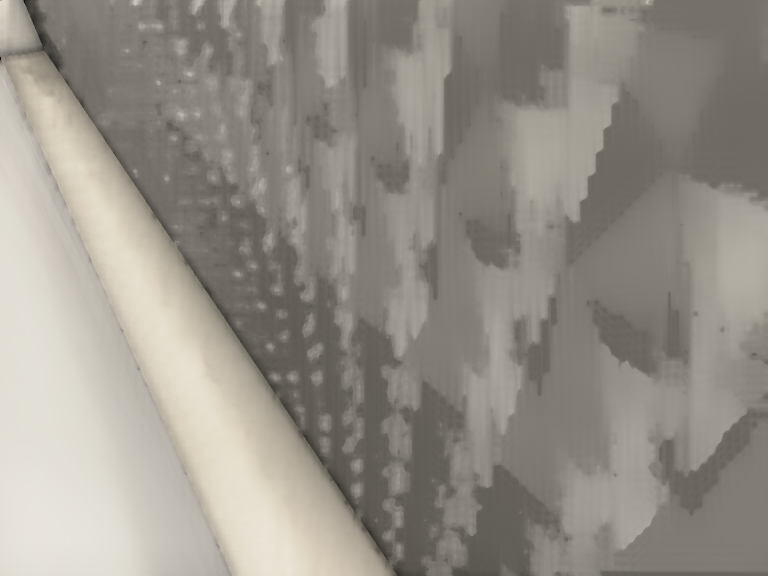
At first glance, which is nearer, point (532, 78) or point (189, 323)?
point (532, 78)

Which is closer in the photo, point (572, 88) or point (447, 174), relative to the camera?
point (572, 88)

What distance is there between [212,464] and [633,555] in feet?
1.231

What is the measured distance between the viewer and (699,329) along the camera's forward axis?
93 millimetres

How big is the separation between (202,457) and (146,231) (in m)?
0.384

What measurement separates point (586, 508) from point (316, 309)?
0.570 feet

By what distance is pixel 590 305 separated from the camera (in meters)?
0.113

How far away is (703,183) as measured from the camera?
82 mm

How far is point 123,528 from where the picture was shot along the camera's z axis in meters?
0.070

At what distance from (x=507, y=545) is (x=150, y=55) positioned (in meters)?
0.395

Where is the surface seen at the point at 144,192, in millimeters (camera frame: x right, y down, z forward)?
(-353, -141, 715)

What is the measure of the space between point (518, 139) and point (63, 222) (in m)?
0.348

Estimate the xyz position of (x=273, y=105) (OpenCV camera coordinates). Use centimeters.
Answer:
(-4.9, -8.1, 21.5)

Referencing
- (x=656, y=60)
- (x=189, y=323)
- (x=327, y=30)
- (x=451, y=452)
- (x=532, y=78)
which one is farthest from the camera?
(x=189, y=323)

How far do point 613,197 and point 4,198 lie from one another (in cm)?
13.1

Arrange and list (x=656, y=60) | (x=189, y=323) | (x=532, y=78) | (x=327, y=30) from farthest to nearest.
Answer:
(x=189, y=323), (x=327, y=30), (x=532, y=78), (x=656, y=60)

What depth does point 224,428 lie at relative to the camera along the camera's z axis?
45.4cm

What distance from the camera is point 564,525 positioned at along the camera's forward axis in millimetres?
157

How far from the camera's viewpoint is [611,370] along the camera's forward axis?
0.378ft

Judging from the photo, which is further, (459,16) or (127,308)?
(127,308)

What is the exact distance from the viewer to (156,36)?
1.079 ft

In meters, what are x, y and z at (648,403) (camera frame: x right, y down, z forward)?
(0.060, 0.026, 0.110)

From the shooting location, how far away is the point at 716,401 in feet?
0.315
